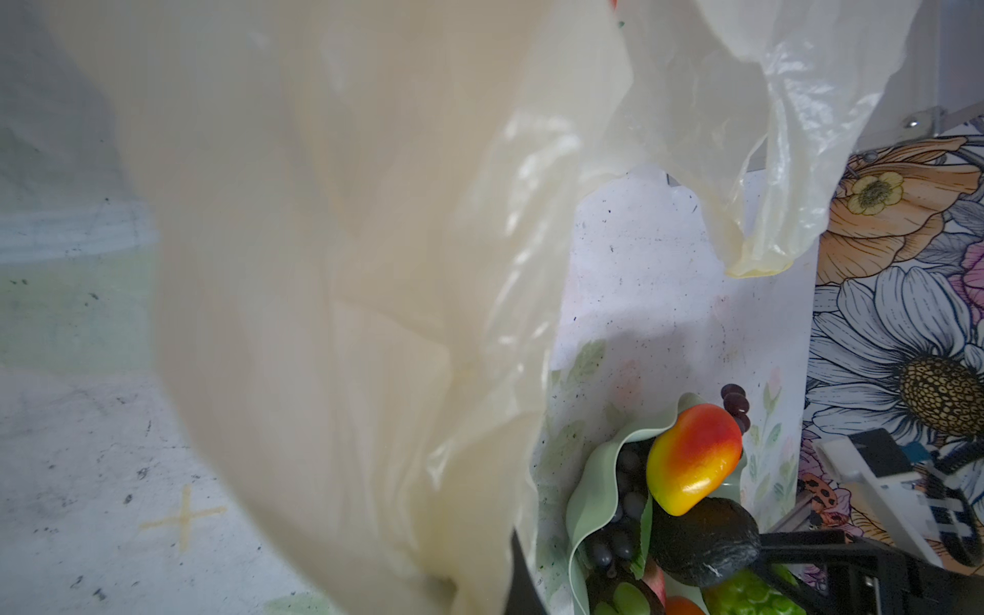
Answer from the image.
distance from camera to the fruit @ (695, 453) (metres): 0.241
